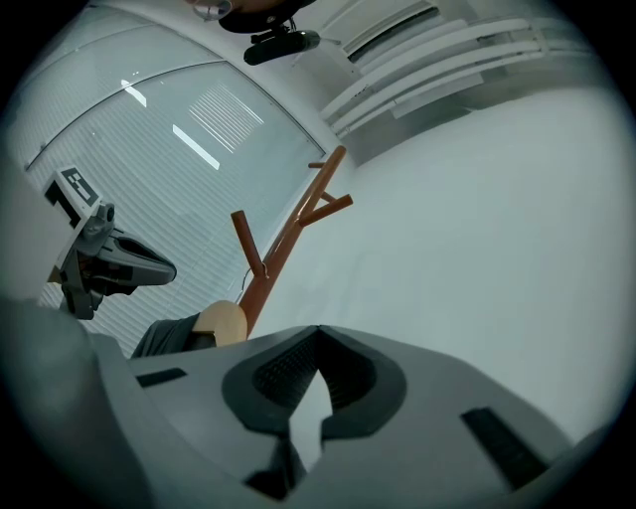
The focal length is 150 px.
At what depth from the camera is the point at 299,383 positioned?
0.076 metres

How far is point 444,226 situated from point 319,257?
0.552 m

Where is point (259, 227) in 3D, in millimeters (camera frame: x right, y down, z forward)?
(-245, -96, 589)

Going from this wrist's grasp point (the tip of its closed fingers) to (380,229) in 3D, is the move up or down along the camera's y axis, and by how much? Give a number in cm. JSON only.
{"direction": "up", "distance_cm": 14.3}

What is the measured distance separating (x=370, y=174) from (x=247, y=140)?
769 millimetres

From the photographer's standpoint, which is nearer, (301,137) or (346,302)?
(346,302)

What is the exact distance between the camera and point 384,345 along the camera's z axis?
0.068 m

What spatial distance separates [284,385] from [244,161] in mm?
739

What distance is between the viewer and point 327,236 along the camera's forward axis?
81.8 centimetres

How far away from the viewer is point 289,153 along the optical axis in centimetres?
70.9

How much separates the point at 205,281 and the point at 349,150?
4.182 ft

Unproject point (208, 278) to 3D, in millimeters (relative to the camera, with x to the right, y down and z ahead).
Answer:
(-380, 97, 440)

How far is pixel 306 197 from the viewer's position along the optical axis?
27.1cm

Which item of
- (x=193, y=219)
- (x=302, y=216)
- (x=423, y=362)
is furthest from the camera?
(x=193, y=219)

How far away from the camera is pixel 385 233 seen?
1.887ft

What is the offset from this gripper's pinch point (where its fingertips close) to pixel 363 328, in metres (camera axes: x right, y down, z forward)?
(0.139, 0.183, 0.308)

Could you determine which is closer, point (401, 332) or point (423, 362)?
point (423, 362)

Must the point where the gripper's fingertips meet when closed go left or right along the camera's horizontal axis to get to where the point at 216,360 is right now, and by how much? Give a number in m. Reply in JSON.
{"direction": "left", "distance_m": 0.040}

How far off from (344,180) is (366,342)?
3.511ft

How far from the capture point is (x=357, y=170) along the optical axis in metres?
1.090

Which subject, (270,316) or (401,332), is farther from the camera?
(270,316)

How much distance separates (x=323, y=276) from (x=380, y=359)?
23.70 inches

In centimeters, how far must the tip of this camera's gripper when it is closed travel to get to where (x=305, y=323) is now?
51.9

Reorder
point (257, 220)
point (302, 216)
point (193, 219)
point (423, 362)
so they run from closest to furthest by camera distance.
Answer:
1. point (423, 362)
2. point (302, 216)
3. point (193, 219)
4. point (257, 220)

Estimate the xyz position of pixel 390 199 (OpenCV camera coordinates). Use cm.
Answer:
(34.2, -24.9, 67.0)

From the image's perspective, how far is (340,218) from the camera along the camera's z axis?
84.5 centimetres

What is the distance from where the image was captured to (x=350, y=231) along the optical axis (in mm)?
723
